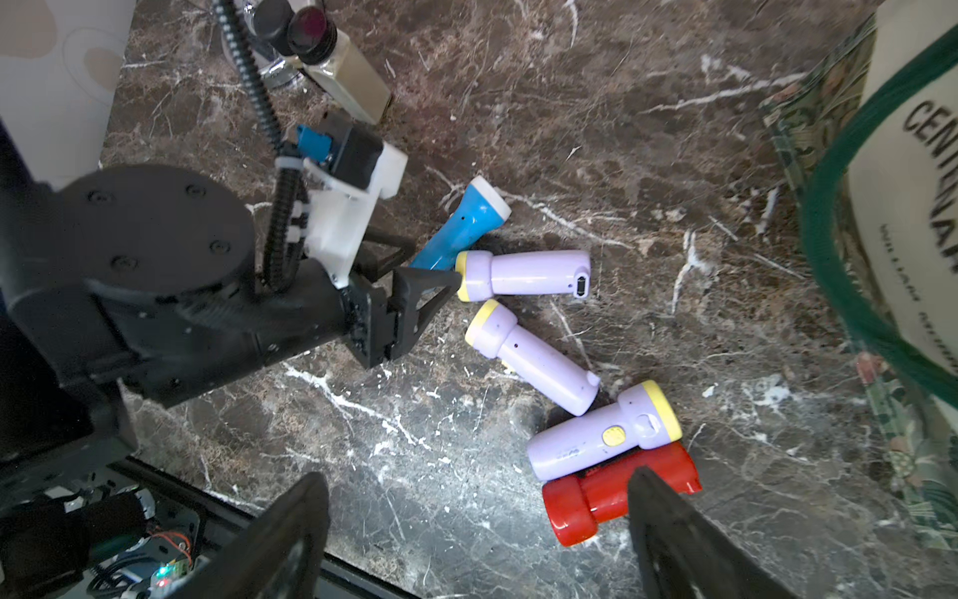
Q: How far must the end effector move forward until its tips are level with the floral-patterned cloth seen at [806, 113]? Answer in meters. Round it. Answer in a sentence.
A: The gripper's remaining advance to be level with the floral-patterned cloth seen at [806, 113] is 0.24 m.
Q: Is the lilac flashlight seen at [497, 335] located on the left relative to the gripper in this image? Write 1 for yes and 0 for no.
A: 0
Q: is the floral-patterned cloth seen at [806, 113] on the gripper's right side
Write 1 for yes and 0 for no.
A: 1
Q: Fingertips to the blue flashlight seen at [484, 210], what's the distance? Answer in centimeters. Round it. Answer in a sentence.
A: The straight-line distance between the gripper tips and the blue flashlight seen at [484, 210] is 24 cm.
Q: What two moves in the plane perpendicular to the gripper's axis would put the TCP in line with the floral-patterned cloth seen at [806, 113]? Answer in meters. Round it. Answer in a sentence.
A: In the gripper frame, pointing the fingers straight at the floral-patterned cloth seen at [806, 113] calls for a shift of 0.26 m right and 0.09 m up.
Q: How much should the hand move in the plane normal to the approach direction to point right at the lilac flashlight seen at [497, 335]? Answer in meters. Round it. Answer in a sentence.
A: The sideways and vertical offset from the gripper's axis to the lilac flashlight seen at [497, 335] is 0.02 m right and 0.07 m down.
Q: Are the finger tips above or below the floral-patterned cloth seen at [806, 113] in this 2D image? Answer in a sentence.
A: In the 2D image, the finger tips are below the floral-patterned cloth seen at [806, 113].
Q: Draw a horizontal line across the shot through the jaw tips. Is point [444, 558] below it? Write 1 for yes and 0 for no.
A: 1.
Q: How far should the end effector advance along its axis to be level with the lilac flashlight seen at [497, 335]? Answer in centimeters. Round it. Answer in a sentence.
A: Only counting the approach direction, the lilac flashlight seen at [497, 335] is forward of the fingertip plane by 19 cm.
